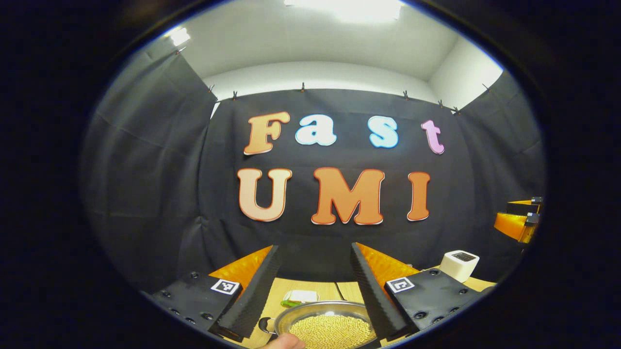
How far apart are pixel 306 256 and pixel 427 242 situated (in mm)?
654

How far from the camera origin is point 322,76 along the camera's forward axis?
1.76 m

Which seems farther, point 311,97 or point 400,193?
point 311,97

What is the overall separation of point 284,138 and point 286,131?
0.07m

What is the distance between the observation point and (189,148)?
791 millimetres

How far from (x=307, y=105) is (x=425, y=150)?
0.85m

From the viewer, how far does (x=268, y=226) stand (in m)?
0.78

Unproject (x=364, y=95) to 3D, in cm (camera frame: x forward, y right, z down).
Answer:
(95.8, 40.2, -68.4)

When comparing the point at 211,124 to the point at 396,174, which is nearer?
the point at 396,174

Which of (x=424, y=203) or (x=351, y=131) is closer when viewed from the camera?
(x=424, y=203)

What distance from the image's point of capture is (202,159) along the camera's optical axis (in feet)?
2.87

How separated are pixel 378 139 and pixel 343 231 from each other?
23.29 inches

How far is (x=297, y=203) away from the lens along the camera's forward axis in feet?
2.54

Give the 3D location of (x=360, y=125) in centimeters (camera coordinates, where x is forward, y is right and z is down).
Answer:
(85.0, 30.3, -34.7)

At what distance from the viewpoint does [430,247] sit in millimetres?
548

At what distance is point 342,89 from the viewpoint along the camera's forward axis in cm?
102.6

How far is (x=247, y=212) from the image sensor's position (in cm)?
80.3
